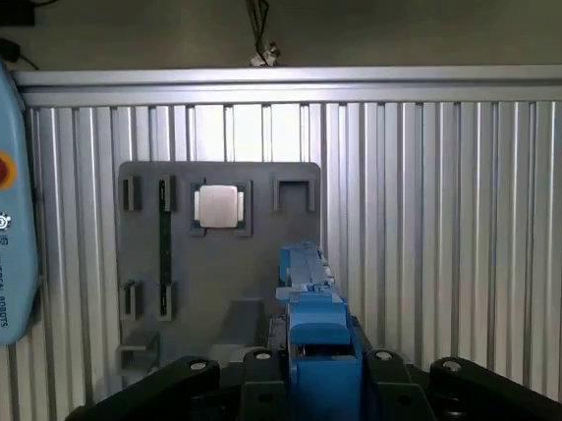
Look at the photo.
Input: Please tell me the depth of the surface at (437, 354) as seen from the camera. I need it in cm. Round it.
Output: 41
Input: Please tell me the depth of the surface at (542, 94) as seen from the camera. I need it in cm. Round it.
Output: 40
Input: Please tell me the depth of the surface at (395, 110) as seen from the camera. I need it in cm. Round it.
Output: 40
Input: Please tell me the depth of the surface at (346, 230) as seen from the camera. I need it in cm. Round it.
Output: 41
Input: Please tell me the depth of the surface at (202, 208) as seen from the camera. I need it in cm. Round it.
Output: 38
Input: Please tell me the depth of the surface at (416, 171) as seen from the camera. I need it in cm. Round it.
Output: 40
